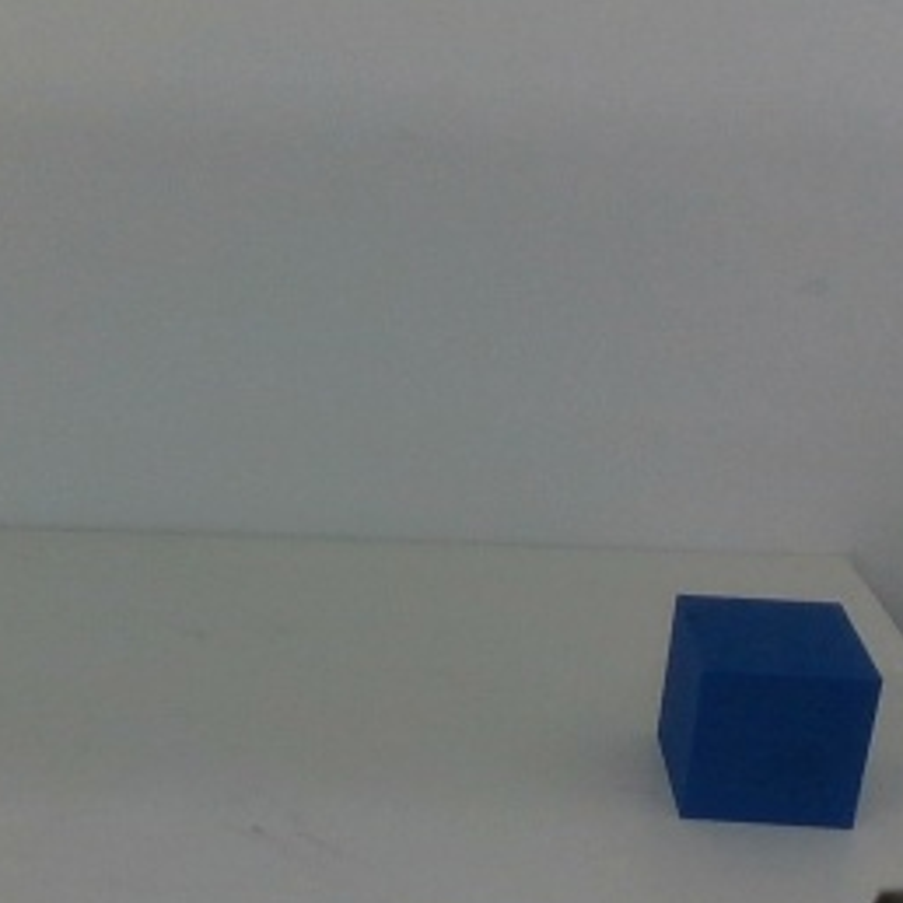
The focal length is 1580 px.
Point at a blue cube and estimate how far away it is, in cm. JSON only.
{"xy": [775, 677], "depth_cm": 46.2}
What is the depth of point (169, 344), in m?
0.66
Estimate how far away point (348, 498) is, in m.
0.69
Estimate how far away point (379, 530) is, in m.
0.69
